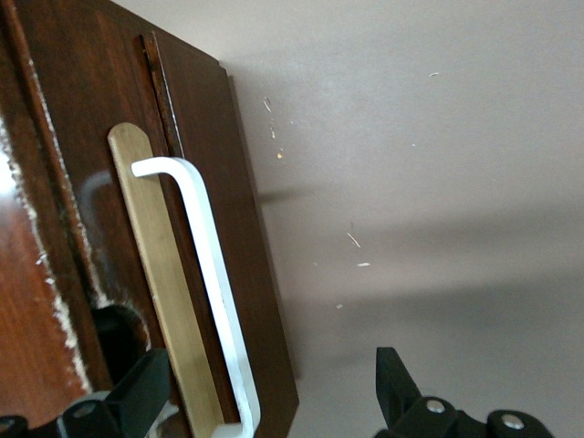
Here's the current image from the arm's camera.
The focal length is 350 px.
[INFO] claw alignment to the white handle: 1.6 inches to the left and 3.1 inches up
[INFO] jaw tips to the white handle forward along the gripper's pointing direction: 0.6 inches
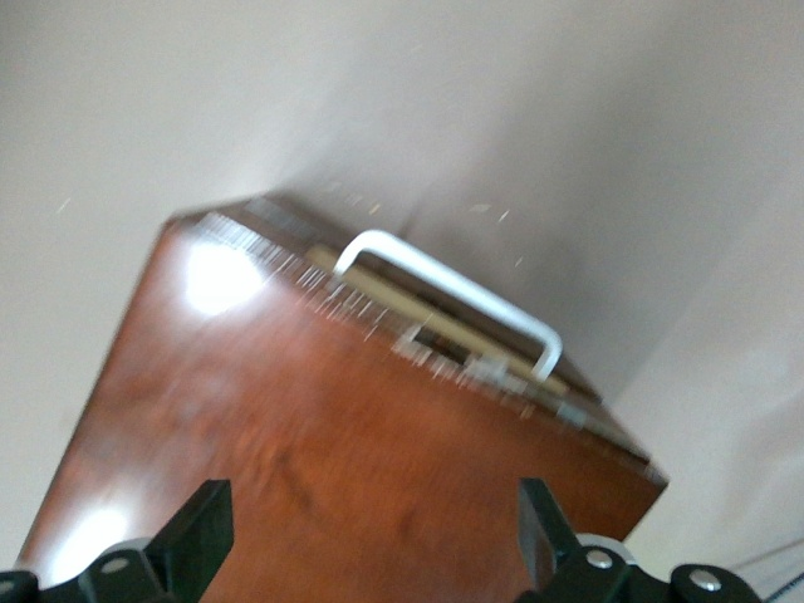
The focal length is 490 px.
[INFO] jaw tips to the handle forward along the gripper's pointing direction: 6.2 inches
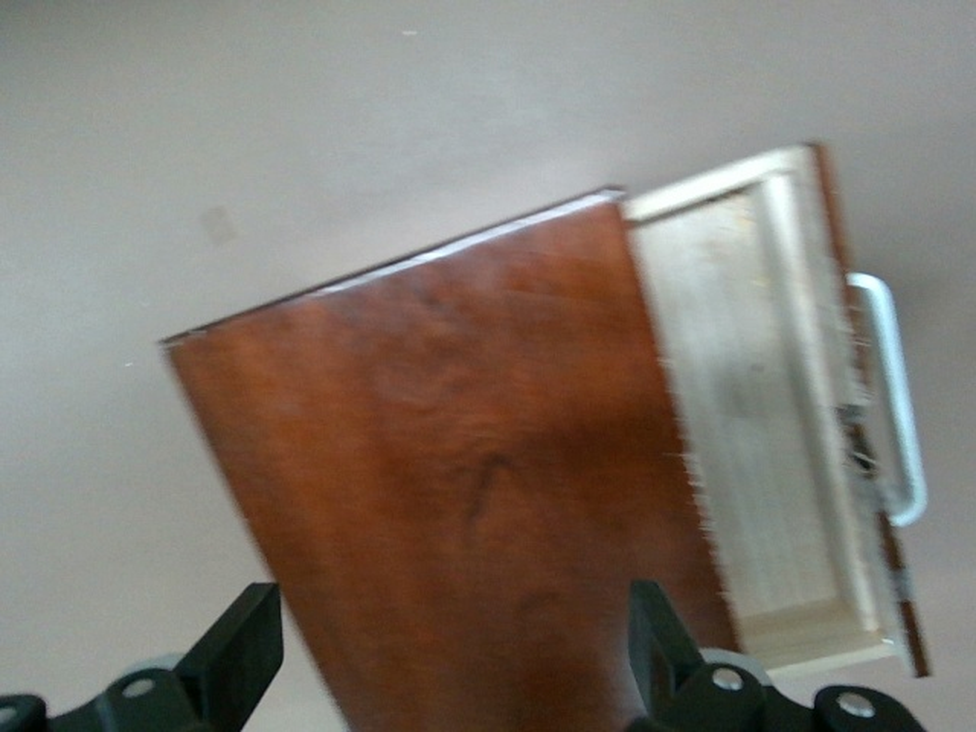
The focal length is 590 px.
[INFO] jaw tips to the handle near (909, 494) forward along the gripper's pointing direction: 7.9 inches
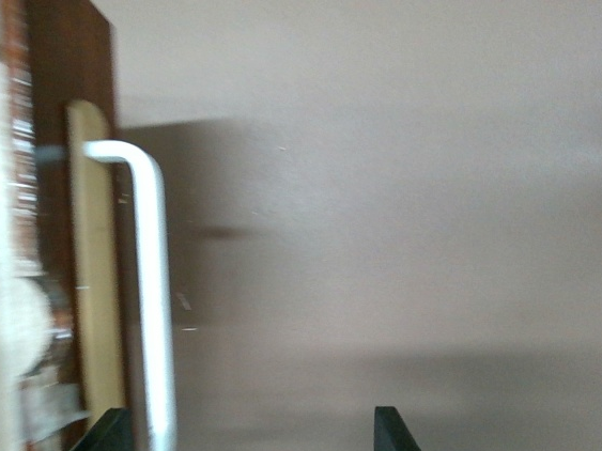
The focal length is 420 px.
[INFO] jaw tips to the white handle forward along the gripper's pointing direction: 1.7 inches
